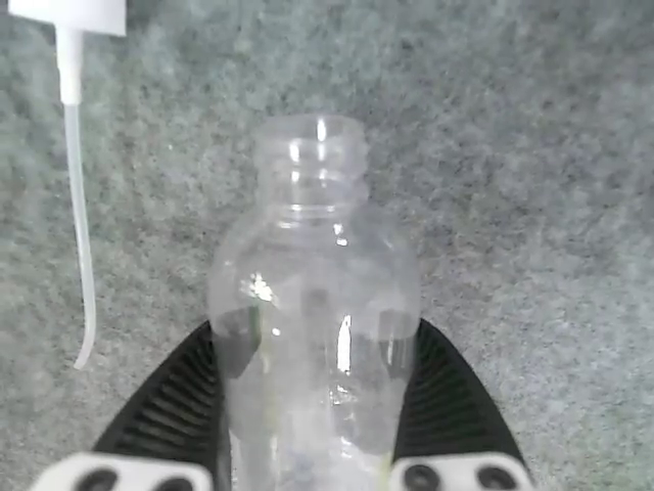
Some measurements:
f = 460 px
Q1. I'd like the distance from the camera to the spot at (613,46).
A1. 4.5 inches or so.

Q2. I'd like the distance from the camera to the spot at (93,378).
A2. 6.6 inches or so.

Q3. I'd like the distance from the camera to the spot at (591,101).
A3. 4.8 inches or so.

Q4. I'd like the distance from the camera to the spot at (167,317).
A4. 6.1 inches or so.

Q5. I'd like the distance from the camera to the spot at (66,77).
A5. 4.3 inches or so.

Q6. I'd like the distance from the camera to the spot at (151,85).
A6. 4.8 inches or so.

